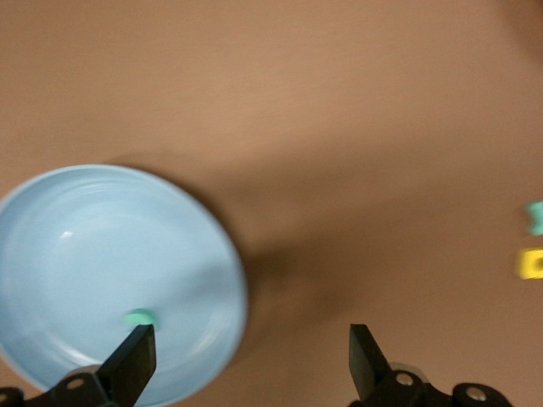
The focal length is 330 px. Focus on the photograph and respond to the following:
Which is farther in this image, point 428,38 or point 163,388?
point 163,388

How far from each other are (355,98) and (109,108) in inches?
7.00

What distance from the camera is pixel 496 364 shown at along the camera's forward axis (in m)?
0.280

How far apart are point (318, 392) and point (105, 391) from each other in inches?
8.80

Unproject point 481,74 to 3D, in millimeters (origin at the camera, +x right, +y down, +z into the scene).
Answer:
(148, -95, 233)

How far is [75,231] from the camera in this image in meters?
0.249

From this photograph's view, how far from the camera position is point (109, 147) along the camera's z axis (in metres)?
0.241

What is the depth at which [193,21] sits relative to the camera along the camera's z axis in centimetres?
22.4

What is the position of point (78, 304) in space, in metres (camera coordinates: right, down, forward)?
(-0.156, 0.078, 0.260)

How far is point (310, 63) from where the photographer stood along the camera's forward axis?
0.230 meters

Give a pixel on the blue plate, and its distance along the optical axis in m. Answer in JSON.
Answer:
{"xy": [76, 253], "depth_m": 0.253}

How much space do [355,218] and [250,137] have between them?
100 mm

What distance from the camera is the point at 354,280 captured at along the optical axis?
10.37 inches

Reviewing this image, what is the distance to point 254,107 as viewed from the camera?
0.236 m

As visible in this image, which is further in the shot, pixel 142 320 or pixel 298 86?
pixel 142 320

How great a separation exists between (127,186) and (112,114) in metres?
0.053

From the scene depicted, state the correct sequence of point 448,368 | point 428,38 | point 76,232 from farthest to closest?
point 448,368
point 76,232
point 428,38

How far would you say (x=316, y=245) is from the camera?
0.257m
